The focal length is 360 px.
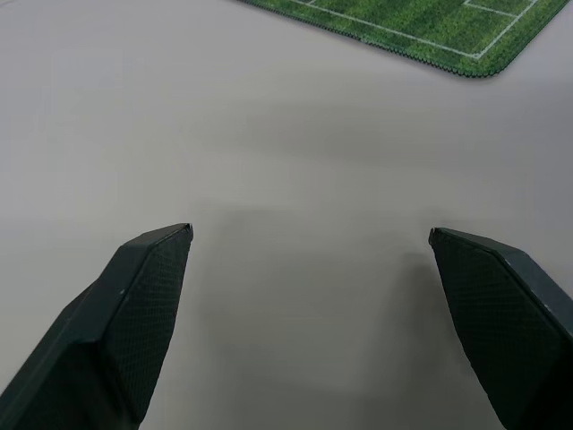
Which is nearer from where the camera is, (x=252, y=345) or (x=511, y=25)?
(x=252, y=345)

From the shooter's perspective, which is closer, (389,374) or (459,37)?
(389,374)

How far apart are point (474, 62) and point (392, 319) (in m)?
0.14

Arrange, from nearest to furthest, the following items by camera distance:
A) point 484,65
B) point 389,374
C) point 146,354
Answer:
point 146,354
point 389,374
point 484,65

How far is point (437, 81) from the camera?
0.17 metres

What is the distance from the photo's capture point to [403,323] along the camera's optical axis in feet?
0.33

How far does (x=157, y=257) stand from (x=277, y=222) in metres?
0.05

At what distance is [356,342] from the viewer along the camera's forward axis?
0.321 ft

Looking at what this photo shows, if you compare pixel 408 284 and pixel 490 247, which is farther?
pixel 408 284

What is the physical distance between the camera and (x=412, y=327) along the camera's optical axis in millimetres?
99

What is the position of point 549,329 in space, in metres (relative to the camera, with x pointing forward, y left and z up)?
(0.058, -0.044, -0.019)

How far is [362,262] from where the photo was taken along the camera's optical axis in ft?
0.36

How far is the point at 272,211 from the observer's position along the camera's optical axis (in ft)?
0.41

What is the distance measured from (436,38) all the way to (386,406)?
0.18 meters

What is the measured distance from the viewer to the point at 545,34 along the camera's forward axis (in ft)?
0.57

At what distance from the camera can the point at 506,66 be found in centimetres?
16.4

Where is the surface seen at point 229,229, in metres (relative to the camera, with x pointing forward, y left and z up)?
(0.121, 0.019, -0.005)

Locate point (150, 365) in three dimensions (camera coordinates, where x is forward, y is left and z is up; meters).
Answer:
(0.071, 0.027, -0.030)

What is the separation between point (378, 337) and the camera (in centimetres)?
9.8

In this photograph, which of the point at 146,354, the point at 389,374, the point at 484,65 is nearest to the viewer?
the point at 146,354

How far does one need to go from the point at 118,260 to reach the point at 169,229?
23 mm

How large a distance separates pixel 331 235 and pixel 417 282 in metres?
0.03

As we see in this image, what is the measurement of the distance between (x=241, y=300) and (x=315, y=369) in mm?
29
